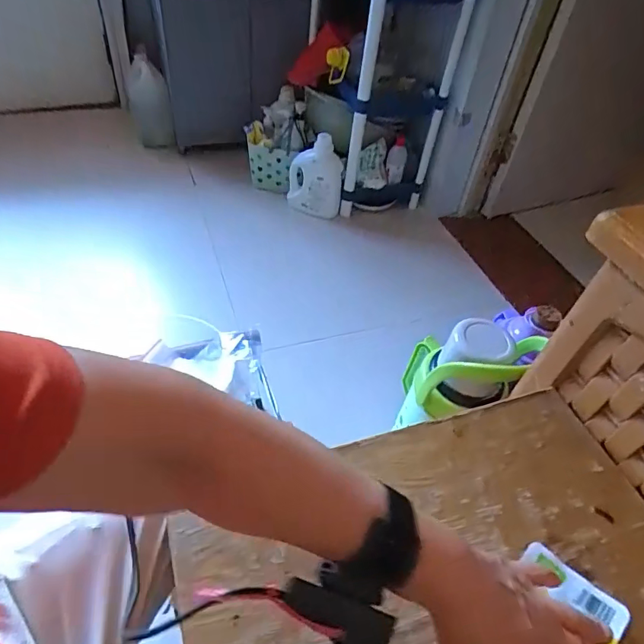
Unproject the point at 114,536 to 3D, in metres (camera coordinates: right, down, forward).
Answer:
(-0.188, 0.194, 0.424)

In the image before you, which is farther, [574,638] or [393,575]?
[574,638]

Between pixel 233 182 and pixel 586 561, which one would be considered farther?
pixel 233 182

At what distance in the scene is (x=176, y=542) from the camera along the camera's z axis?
395 mm

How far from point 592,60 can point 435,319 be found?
1089mm

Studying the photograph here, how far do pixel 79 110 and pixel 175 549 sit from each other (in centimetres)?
220.5

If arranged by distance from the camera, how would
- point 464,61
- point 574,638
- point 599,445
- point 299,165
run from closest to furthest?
1. point 574,638
2. point 599,445
3. point 464,61
4. point 299,165

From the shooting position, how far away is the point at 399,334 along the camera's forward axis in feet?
7.159

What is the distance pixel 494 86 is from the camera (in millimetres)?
1382

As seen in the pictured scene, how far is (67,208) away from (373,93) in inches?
61.53

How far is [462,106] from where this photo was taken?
141.8cm

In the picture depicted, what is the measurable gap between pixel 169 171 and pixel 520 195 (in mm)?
1455

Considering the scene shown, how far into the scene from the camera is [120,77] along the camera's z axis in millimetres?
2066

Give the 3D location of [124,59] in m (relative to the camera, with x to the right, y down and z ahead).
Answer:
(-0.818, -1.085, 1.936)

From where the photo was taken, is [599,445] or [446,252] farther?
[446,252]

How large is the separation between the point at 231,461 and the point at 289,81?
5.373 feet

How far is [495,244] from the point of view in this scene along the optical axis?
1.839 m

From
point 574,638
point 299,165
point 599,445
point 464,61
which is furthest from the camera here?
point 299,165

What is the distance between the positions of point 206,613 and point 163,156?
1.960m

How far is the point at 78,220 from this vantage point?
2.233m

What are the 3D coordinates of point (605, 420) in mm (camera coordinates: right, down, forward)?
(303, 105, 501)

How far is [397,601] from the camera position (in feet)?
1.231

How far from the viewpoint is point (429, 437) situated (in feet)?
1.576
